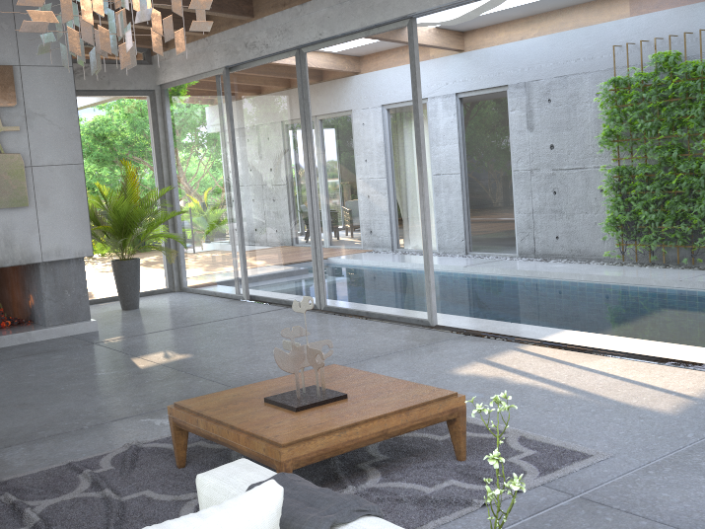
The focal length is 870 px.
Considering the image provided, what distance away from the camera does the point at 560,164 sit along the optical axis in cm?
1170

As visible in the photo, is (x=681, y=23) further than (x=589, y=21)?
No

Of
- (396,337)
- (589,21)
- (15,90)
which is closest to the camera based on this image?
(396,337)

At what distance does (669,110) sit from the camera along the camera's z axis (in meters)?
9.97

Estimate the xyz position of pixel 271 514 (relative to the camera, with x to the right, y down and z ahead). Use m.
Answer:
(-0.20, 0.63, 2.22)

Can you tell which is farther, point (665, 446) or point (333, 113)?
point (333, 113)

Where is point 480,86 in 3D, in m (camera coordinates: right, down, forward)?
(1.89, -2.62, 12.75)

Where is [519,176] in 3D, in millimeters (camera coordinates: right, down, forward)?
(2379, -1260, 12351)

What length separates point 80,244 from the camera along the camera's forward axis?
9059 millimetres

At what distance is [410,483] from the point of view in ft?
13.2

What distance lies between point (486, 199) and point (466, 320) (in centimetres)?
529

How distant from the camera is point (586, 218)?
11461 millimetres

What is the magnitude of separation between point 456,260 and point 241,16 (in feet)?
17.0

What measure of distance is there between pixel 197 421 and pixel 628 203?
778cm

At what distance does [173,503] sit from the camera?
13.3 feet

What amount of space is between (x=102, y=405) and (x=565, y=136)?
25.1ft

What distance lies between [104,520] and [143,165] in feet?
27.1

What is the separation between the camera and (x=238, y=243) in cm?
1050

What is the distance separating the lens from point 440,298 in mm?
9872

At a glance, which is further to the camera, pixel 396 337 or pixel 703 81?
pixel 703 81

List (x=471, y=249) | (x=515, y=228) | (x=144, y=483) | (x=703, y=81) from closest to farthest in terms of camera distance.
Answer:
1. (x=144, y=483)
2. (x=703, y=81)
3. (x=515, y=228)
4. (x=471, y=249)

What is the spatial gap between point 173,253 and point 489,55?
17.8 feet

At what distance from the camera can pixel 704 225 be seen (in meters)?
9.78
